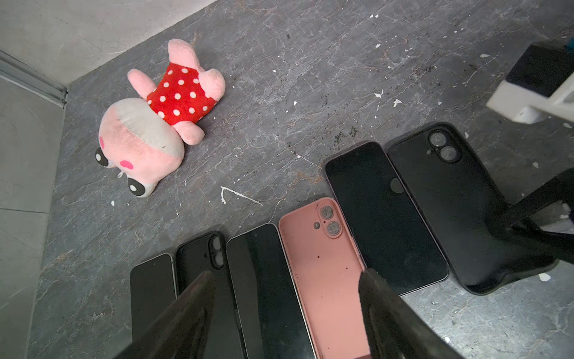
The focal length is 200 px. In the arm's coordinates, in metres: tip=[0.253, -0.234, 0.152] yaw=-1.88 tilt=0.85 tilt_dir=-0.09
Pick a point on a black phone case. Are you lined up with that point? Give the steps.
Black phone case: pixel (455, 193)
Where the gripper would land if it went straight down: (317, 266)
Gap right in the image ≈ 0.148 m
Gap up in the image ≈ 0.066 m
Image right, in the arm's axes = (cos(yaw), sin(yaw)) = (cos(-1.88), sin(-1.88)) = (-0.304, -0.953)
Image up, in the arm's axes = (-sin(yaw), cos(yaw)) = (0.953, -0.304)
Move = gap right × image right + gap up × image up = 0.148 × (-0.304, -0.953) + 0.066 × (0.953, -0.304) = (0.018, -0.161) m
Goal = tip + move = (0.253, -0.234) + (0.018, -0.161) = (0.271, -0.395) m
Distance to move = √(0.018² + (-0.161)²) = 0.162 m
Lined up (within 0.02 m)? 0.162 ≥ 0.02, so no
